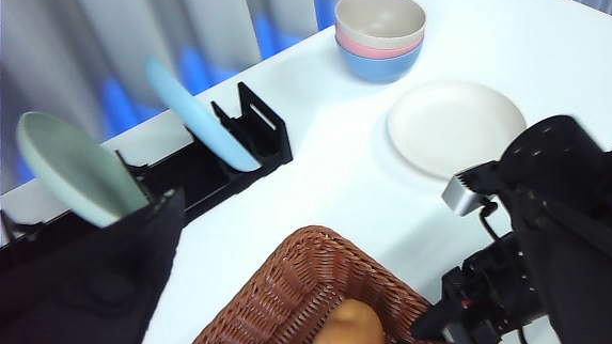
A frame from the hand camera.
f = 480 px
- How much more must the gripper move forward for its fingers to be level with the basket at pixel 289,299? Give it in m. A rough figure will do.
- Approximately 0.29 m
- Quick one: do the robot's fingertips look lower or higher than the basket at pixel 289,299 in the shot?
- Higher
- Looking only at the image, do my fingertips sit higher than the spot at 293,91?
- No
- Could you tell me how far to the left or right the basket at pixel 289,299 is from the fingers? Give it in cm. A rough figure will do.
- Left by 6 cm
